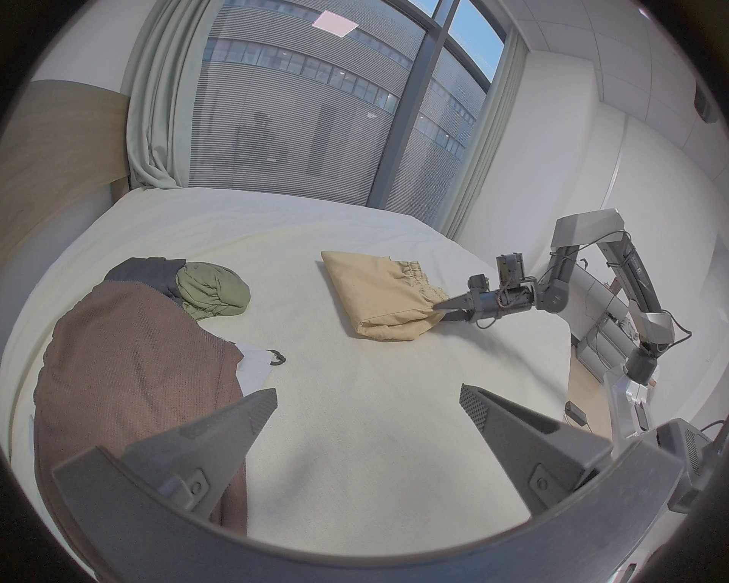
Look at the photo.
- Find the distance between the surface at column 500, row 339 and the camera.
- roughly 0.440 meters
- I'd like the distance from the camera to the surface at column 285, row 405.
- roughly 0.196 meters
- How far is the surface at column 439, row 211 from me, looking through this camera?
- roughly 1.794 meters
- which is deeper the surface at column 256, row 207 or the surface at column 531, row 293
- the surface at column 256, row 207
